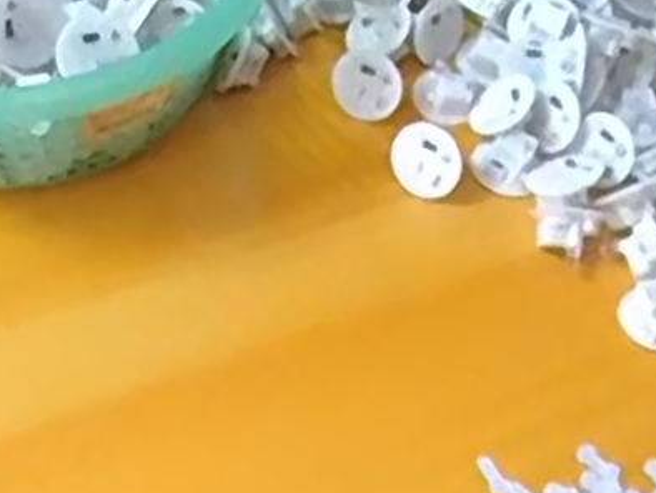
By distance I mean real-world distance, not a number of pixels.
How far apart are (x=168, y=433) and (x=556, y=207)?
0.194 metres

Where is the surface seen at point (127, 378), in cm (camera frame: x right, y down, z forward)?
(-7.8, 5.2, 46.0)

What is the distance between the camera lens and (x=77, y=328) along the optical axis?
18.49 inches

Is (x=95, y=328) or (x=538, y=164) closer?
(x=95, y=328)

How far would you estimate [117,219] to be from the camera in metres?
0.508

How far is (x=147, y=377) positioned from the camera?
18.24 inches

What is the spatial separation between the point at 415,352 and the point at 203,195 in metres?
0.118

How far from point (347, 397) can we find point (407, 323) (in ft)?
0.139

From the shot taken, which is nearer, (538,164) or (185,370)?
(185,370)

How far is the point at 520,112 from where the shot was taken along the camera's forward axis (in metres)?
0.540

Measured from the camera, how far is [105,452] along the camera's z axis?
439 mm

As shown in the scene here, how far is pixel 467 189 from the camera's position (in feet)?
1.755

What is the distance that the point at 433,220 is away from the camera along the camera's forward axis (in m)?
0.530

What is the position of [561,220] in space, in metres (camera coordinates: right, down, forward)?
(0.098, -0.011, 0.506)

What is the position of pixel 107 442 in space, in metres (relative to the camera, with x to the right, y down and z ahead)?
(-0.083, 0.073, 0.441)

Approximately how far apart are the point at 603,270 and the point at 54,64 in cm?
24.5

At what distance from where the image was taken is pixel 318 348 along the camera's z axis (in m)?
0.491

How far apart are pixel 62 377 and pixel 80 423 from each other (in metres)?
0.021

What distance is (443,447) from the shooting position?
1.545 ft

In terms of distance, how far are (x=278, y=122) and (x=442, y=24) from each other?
92 millimetres
